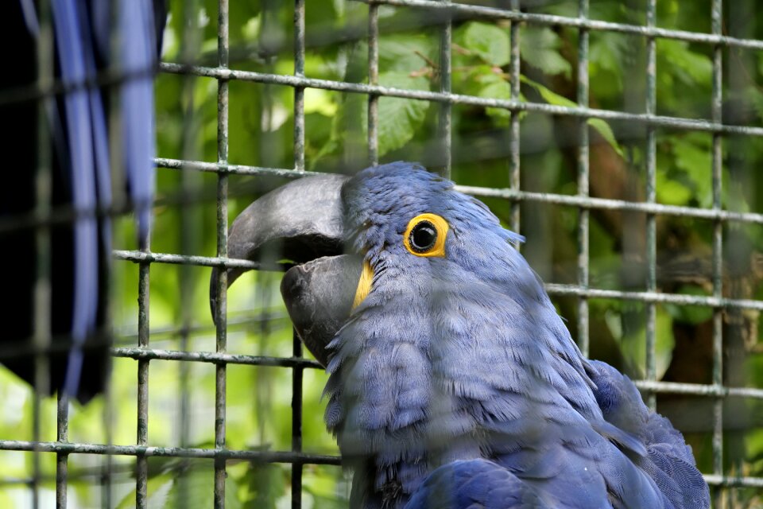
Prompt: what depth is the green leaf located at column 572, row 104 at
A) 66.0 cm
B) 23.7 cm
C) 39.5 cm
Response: A) 66.0 cm

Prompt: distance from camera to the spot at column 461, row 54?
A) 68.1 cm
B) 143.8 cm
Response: A) 68.1 cm

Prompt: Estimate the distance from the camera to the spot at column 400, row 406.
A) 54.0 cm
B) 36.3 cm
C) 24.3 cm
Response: A) 54.0 cm

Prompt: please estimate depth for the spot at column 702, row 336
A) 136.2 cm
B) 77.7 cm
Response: B) 77.7 cm

